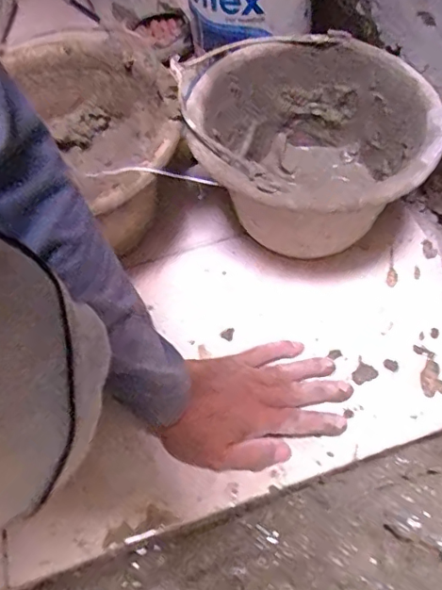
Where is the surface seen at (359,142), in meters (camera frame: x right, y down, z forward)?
(0.169, -0.186, 0.619)

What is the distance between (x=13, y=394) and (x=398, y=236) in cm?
50.6

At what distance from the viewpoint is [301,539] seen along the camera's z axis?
0.505m

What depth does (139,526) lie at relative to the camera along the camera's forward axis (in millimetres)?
477

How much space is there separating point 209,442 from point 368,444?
0.485 ft

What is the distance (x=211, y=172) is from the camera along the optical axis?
49.3cm

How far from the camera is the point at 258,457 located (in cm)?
48.1

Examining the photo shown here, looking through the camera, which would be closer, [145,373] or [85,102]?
[145,373]

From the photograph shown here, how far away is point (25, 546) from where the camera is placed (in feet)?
1.553

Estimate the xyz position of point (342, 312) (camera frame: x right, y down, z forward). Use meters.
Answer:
(0.133, 0.018, 0.567)

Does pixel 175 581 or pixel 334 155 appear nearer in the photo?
pixel 175 581

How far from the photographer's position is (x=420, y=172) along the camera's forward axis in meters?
0.460

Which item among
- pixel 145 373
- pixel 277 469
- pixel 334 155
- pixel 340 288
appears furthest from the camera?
pixel 334 155

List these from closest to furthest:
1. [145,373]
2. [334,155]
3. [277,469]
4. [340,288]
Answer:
[145,373]
[277,469]
[340,288]
[334,155]

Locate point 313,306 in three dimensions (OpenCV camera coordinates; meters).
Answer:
(0.102, 0.012, 0.573)

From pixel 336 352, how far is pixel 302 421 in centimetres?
9.1

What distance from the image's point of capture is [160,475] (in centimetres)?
49.4

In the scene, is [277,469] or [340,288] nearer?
[277,469]

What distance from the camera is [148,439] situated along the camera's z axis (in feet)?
1.674

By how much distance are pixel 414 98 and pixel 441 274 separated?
0.648ft

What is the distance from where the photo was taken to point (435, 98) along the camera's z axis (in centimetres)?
51.5

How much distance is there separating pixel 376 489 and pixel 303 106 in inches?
17.19

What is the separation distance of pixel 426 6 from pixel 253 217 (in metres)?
0.307
